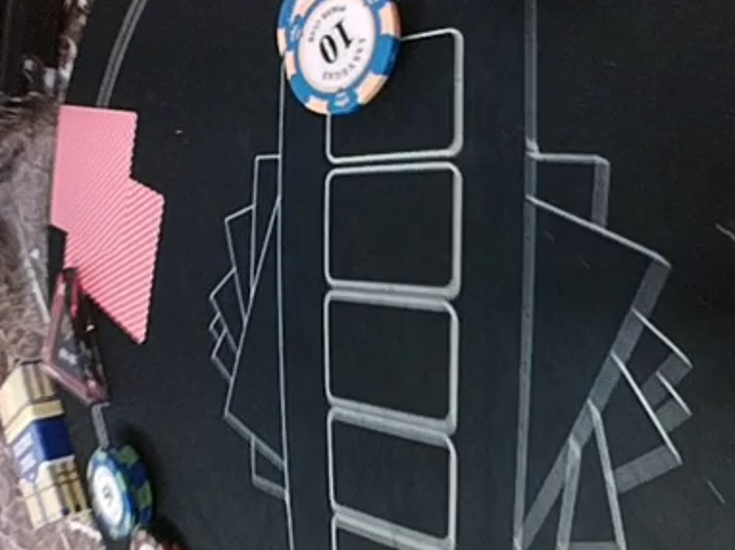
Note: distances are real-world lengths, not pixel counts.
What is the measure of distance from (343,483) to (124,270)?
5.66 inches

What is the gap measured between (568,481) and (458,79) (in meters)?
0.102

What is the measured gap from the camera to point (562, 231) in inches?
5.65

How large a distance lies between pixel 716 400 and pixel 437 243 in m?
0.078

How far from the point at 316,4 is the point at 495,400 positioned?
11.9 centimetres

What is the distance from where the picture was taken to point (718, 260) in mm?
120

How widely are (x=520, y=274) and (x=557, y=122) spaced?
3.6 centimetres

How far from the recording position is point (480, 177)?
6.19 inches

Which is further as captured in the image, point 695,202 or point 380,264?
point 380,264

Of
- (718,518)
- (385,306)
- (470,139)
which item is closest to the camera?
(718,518)

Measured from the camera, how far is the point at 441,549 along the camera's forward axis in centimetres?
17.2

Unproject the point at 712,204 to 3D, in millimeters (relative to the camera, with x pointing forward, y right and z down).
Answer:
(120, 69, -15)

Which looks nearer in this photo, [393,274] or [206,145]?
[393,274]

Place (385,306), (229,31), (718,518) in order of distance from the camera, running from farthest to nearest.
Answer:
1. (229,31)
2. (385,306)
3. (718,518)

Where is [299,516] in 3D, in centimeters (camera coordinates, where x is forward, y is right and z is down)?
(21.0, -2.4, 8.0)

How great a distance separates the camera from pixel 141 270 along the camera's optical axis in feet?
0.870

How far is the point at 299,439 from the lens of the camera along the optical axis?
20.7 centimetres

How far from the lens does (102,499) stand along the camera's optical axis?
0.904 ft

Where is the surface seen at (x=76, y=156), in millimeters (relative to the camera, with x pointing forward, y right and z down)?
(305, -146, -60)

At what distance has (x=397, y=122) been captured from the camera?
0.568 ft

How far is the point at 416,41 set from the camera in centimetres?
16.7

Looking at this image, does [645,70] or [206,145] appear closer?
[645,70]

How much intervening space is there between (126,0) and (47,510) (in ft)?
0.902
